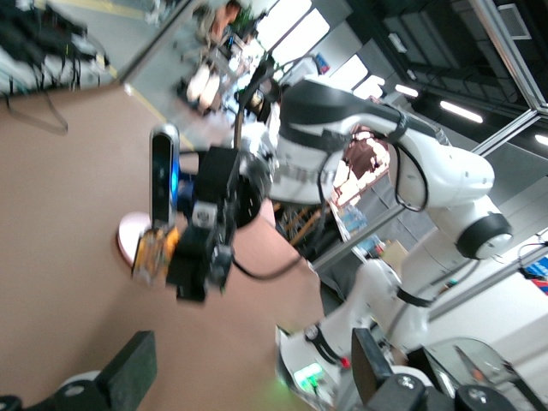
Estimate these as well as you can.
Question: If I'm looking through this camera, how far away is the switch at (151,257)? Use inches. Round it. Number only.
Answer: 15

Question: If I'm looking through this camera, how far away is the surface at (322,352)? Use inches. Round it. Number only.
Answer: 36

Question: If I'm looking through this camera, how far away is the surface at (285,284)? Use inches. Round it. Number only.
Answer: 52

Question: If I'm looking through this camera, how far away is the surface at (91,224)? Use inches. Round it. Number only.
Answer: 29

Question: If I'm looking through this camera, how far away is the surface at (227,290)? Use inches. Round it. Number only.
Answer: 39

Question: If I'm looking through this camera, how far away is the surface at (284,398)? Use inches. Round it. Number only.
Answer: 34

